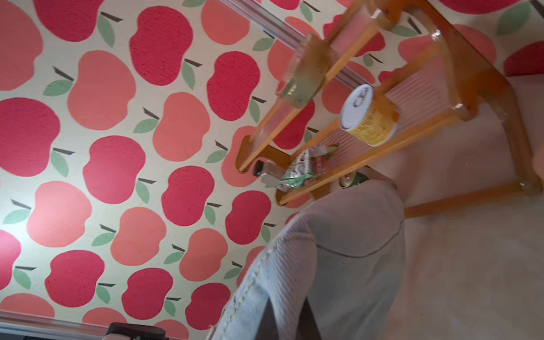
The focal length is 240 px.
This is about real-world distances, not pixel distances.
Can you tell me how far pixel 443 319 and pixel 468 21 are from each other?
42.8 cm

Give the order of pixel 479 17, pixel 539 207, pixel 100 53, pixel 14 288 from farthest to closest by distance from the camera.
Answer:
pixel 14 288, pixel 100 53, pixel 479 17, pixel 539 207

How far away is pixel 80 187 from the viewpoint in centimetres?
68.1

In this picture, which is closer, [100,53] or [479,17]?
[479,17]

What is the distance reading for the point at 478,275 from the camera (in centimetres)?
32.9

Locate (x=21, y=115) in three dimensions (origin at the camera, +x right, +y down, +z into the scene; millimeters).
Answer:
(-607, -122, 614)

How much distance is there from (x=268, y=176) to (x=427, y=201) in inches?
13.94

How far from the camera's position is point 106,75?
633 millimetres

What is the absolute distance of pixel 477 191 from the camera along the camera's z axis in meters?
0.355

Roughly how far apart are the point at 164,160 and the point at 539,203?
30.90 inches

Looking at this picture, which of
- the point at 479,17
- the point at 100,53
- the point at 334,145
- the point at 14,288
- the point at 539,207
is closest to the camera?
the point at 539,207

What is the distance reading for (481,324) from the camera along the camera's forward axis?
308 millimetres

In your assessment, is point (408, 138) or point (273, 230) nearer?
point (408, 138)

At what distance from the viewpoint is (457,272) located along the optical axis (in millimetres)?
355

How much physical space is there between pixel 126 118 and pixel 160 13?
0.269m

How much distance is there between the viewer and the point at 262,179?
2.087 feet

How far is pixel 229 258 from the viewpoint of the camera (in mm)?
843

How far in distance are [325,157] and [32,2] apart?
2.397 ft

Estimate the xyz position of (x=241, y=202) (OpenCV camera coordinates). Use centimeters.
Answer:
(-9.8, 10.2, 80.3)

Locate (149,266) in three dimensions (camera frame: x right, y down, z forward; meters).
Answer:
(-0.388, 0.287, 0.783)

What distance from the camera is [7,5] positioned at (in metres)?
0.560

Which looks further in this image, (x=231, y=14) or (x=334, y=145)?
(x=231, y=14)

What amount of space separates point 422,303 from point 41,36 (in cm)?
94.7
